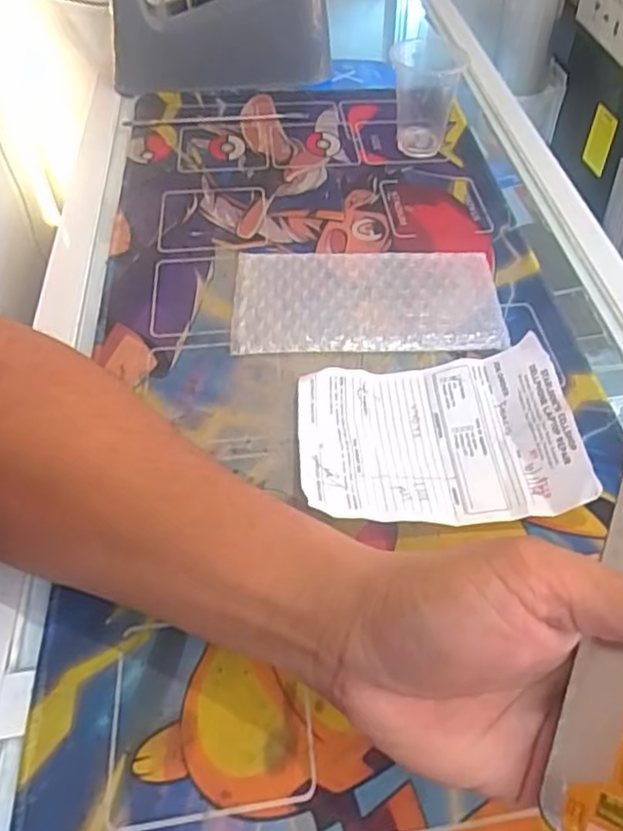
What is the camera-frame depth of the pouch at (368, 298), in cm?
44.3
